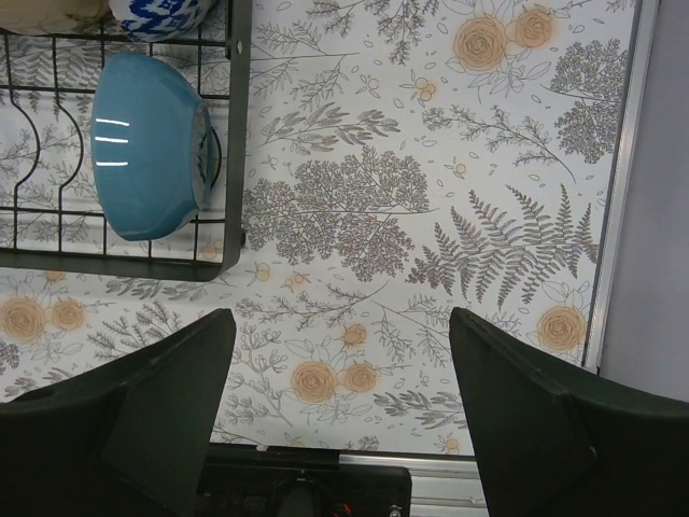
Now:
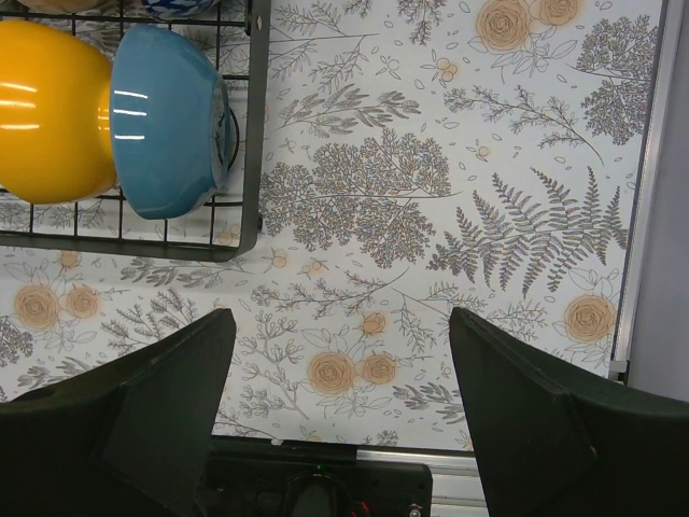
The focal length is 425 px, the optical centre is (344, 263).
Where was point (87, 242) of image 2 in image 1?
[72, 259]
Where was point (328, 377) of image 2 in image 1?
[311, 386]
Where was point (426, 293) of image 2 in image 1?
[405, 305]
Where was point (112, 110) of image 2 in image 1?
[94, 137]
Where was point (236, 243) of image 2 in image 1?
[219, 259]
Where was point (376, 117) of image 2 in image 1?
[356, 135]
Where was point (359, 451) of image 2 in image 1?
[341, 456]
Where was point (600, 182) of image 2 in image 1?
[572, 199]
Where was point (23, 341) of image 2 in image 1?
[9, 353]
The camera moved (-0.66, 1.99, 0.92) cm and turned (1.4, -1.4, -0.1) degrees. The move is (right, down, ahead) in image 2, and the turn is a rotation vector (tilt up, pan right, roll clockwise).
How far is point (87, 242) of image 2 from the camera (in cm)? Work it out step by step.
In image 1: (72, 259)
Lens distortion: small
Without the rotation = (72, 259) rotated by (-1.4, 1.4, 0.1) degrees = (86, 269)
Disparity in y = 269 - 242 = 27 px
Pixels from centre = 269 - 263 = 6 px
Depth = (focal length * move down - pixels from centre * move ahead) / disparity = (425 * 1.99 - 6 * 0.92) / 27 = (845.75 - 5.52) / 27 = 840.23 / 27 = 31.1 cm
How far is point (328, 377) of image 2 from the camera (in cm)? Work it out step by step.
In image 1: (311, 386)
Lens distortion: small
Without the rotation = (311, 386) rotated by (-1.4, 1.4, 0.1) degrees = (321, 397)
Disparity in y = 397 - 377 = 20 px
Pixels from centre = 397 - 263 = 134 px
Depth = (focal length * move down - pixels from centre * move ahead) / disparity = (425 * 1.99 - 134 * 0.92) / 20 = (845.75 - 123.28) / 20 = 722.47 / 20 = 36.1 cm
